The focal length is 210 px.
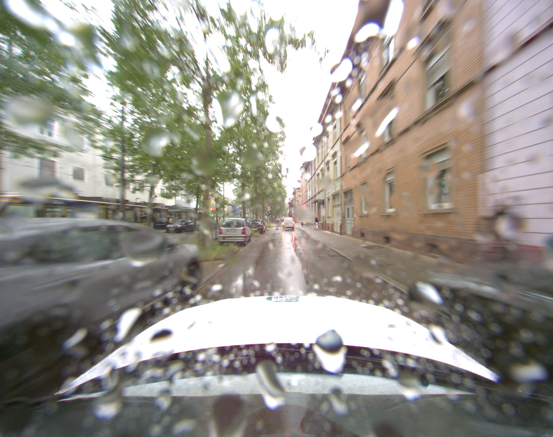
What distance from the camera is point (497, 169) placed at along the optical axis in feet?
15.4

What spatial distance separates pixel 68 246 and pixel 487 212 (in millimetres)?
6693

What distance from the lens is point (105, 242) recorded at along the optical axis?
92.7 inches

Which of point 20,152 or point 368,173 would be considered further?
point 368,173

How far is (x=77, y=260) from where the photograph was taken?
6.45ft

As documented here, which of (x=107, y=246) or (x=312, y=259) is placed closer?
(x=107, y=246)

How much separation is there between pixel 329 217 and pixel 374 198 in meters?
10.7

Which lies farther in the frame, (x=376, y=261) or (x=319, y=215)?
(x=319, y=215)

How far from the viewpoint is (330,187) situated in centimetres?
2060

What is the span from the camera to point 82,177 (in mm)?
23441

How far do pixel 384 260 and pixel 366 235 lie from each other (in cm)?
530

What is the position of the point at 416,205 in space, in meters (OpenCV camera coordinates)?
(4.94, -0.43, 7.54)

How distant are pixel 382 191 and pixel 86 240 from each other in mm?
10683

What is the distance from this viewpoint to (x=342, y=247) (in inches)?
400

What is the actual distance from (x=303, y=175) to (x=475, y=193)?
42.2 m

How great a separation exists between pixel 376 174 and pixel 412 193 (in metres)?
3.26

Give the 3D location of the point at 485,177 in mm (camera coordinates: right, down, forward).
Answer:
(4886, -943, 4928)

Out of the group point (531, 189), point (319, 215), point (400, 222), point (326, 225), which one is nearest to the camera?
point (531, 189)

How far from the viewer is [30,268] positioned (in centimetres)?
165

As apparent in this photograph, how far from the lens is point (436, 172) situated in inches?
279

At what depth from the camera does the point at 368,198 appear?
11.7m

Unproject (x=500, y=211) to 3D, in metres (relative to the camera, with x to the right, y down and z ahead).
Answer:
(4.49, -0.12, 4.22)

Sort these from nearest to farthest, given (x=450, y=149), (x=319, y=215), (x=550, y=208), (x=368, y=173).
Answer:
(x=550, y=208) < (x=450, y=149) < (x=368, y=173) < (x=319, y=215)
